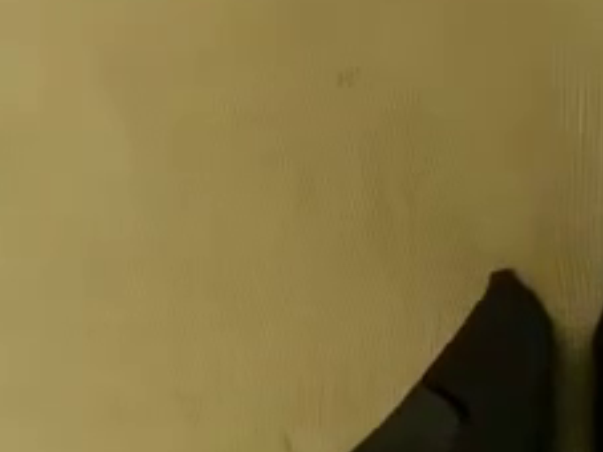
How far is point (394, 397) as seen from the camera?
0.14m

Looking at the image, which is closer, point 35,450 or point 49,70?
point 49,70

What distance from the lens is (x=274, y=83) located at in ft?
0.42

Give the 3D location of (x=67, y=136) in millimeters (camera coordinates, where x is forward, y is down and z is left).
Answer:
(141, -14, 35)

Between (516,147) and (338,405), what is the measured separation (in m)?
0.05

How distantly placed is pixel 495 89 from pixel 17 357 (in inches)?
3.65

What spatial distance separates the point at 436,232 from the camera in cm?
12.9

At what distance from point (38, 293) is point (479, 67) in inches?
3.21

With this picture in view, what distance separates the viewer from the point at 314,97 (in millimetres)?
128

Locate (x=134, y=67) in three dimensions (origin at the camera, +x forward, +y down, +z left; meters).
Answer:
(0.134, -0.024, 0.024)

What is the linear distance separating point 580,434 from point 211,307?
0.07m

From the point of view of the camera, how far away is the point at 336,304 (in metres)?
0.14

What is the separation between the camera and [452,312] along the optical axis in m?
0.13

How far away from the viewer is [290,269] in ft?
0.45

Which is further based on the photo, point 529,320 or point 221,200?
point 221,200

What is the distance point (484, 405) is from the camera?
0.07 meters

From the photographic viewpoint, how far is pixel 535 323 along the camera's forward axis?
0.09 metres

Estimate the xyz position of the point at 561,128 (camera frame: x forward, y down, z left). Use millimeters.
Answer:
(120, -14, -38)

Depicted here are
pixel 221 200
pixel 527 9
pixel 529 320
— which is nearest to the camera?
pixel 529 320

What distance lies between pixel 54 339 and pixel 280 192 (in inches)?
1.89

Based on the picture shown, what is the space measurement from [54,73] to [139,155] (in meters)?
0.02

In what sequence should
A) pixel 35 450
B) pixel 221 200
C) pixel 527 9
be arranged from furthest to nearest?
1. pixel 35 450
2. pixel 221 200
3. pixel 527 9

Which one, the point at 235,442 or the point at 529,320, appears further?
the point at 235,442
